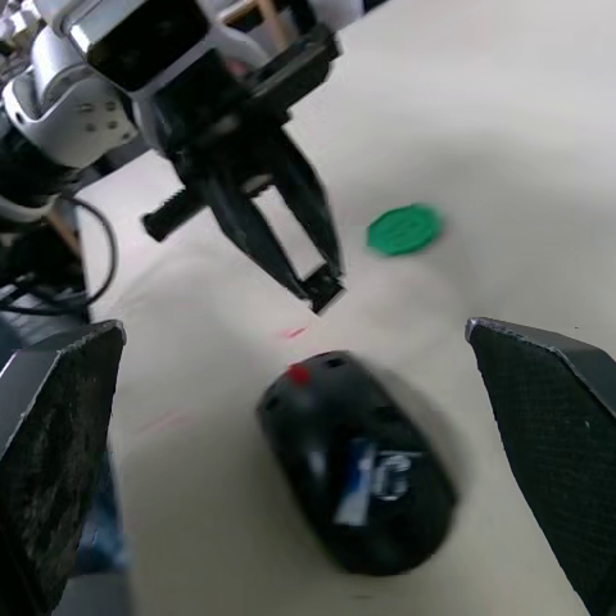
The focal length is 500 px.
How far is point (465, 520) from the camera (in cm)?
18.6
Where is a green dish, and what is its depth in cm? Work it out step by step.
Position in the image: (401, 229)
Edge pixels: (366, 241), (443, 219)
Apparent span = sqrt((443 - 366)^2 + (241 - 219)^2) = 80 px
Actual span ≈ 4.8 cm
Depth = focal length * actual span / apparent span = 500 * 4.8 / 80 = 30.0 cm
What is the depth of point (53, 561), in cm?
6.8
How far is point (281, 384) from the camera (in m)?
0.24
